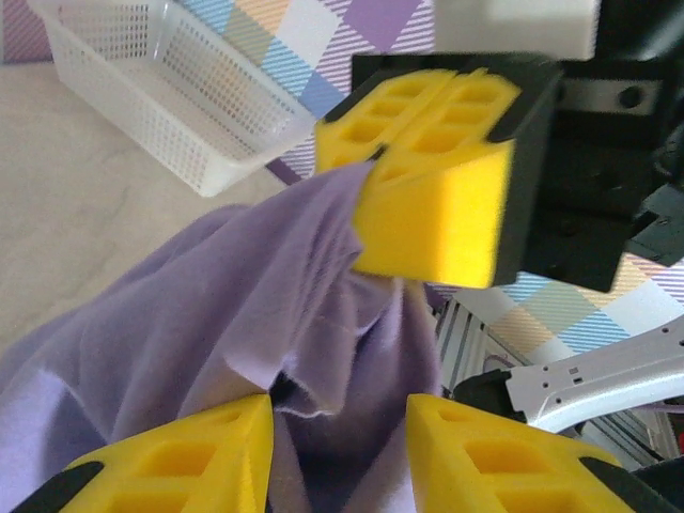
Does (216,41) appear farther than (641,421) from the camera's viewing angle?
No

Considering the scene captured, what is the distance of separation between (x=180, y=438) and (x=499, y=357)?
2.459 ft

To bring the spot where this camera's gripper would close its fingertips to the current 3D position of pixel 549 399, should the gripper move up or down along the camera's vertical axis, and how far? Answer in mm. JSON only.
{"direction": "down", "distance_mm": 102}

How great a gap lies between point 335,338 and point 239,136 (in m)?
0.702

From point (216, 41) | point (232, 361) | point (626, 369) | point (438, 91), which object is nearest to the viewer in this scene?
point (232, 361)

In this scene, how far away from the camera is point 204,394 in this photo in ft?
0.275

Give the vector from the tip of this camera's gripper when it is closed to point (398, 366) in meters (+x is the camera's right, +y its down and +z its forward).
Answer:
(0.015, -0.008, 0.013)

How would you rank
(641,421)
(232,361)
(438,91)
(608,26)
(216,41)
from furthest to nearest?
1. (641,421)
2. (216,41)
3. (608,26)
4. (438,91)
5. (232,361)

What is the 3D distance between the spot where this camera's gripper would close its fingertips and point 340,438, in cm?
1.5

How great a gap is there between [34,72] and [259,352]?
0.697m

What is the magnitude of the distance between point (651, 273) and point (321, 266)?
723mm

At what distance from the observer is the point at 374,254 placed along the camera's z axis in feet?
0.286

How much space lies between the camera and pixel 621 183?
0.121m

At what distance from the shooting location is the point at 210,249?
0.310 feet

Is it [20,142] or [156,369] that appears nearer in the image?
[156,369]

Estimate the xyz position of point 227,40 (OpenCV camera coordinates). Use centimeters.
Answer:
(-18.9, -37.9, 72.4)

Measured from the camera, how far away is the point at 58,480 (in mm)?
59

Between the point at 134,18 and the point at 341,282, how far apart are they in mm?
758

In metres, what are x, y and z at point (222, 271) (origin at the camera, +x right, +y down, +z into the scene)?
(-0.025, 0.003, 0.092)

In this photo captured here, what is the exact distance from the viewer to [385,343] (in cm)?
10.2

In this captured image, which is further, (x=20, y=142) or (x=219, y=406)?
(x=20, y=142)

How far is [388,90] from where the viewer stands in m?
0.117

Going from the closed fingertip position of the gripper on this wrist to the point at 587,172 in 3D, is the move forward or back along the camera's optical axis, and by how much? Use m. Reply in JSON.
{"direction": "forward", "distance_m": 0.032}

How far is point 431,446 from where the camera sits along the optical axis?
7.2 centimetres

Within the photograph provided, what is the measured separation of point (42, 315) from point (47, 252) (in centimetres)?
7.6

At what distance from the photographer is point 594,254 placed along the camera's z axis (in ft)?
0.422

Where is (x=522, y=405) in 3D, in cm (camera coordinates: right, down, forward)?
(18.5, 14.6, 41.3)
